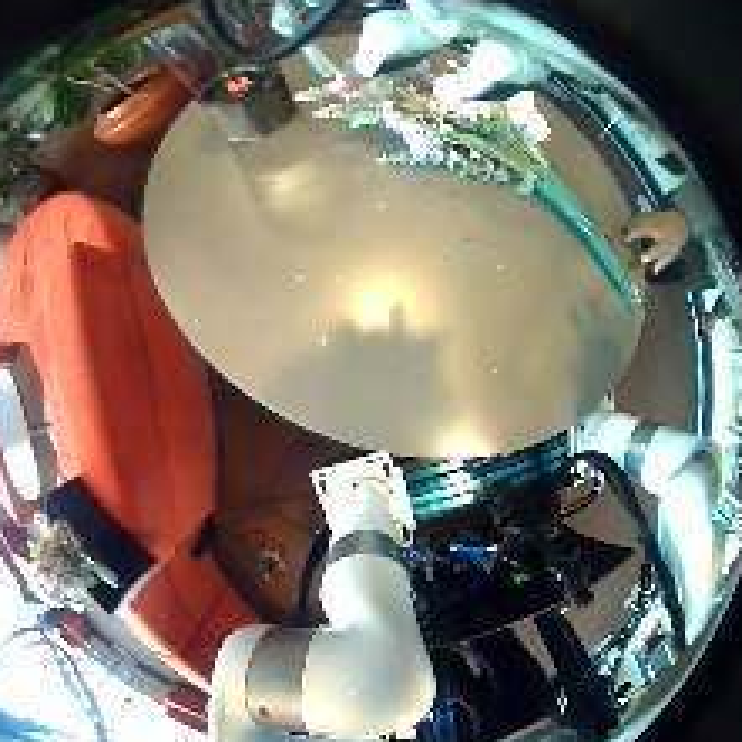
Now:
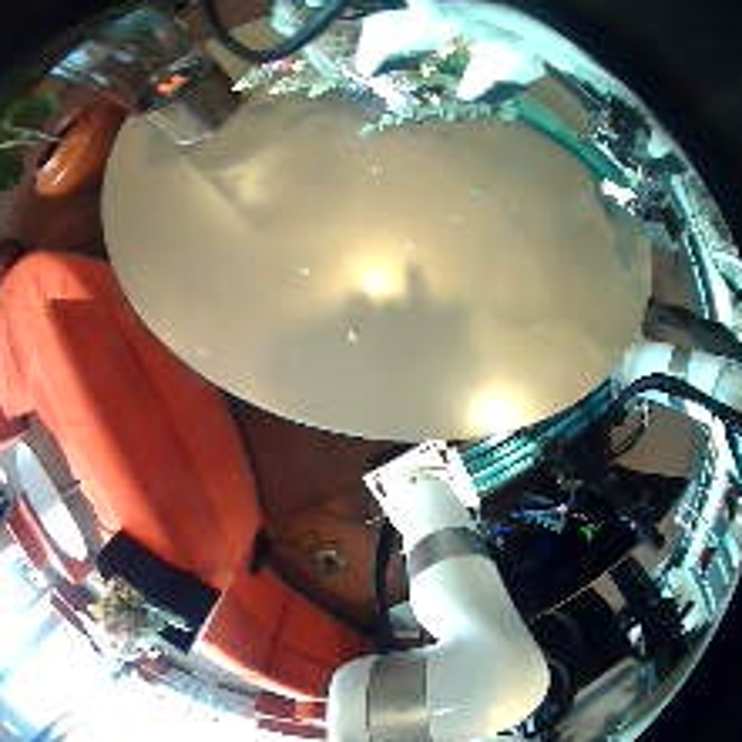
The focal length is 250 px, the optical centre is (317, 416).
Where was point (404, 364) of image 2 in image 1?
[366, 377]
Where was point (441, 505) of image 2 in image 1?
[374, 513]
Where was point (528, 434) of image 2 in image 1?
[474, 471]
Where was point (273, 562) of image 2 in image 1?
[216, 550]
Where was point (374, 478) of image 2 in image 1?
[319, 476]
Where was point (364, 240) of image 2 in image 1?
[359, 264]
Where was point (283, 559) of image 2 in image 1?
[227, 550]
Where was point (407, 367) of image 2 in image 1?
[368, 381]
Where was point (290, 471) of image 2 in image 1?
[253, 465]
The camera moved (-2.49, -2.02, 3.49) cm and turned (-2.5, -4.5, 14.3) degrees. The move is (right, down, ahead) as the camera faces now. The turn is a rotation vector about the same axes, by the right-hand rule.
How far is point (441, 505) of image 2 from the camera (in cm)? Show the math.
Same point in image 1: (374, 513)
Lens distortion: too large to triangulate
Estimated depth ≈ 27.6 cm
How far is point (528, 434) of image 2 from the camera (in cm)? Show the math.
Same point in image 1: (474, 471)
Lens distortion: too large to triangulate
Estimated depth ≈ 30.9 cm
